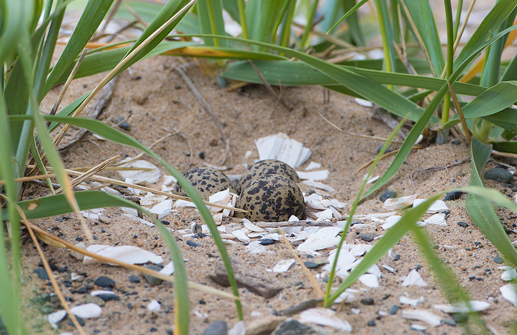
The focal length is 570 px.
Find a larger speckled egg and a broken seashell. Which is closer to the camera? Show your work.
Larger speckled egg: pixel (271, 199), depth ≈ 32.2 cm
Broken seashell: pixel (122, 254), depth ≈ 24.6 cm
Comparison: 24.6 < 32.2
Answer: broken seashell
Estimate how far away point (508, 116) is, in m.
0.320
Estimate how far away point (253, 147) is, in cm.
43.2
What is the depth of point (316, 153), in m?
0.425
